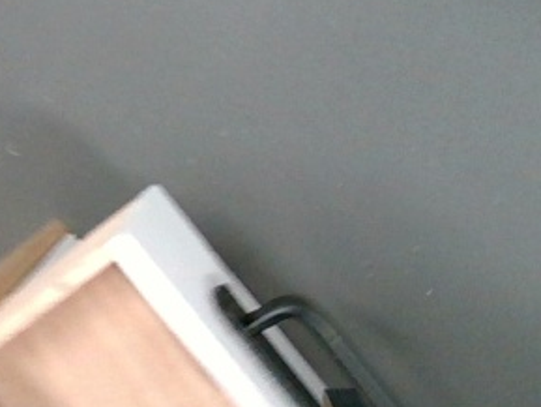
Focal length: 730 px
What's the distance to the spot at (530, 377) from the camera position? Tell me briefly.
The range from the camera to the spot at (530, 377) is 52 cm.
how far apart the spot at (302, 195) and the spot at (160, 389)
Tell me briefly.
Taking depth into account, the spot at (302, 195) and the spot at (160, 389) are 16 cm apart.
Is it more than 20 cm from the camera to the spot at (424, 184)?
yep
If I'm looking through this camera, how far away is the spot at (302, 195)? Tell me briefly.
Along the camera's viewing axis, the spot at (302, 195) is 49 cm out.
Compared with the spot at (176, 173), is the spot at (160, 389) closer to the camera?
yep
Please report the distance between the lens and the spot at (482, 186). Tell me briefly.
From the viewpoint of this photo, the spot at (482, 186) is 48 cm away.
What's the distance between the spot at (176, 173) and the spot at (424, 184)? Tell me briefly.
The spot at (424, 184) lies at a distance from the spot at (176, 173) of about 16 cm.
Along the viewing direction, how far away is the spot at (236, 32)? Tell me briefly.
The distance between the lens and the spot at (236, 32) is 46 cm.
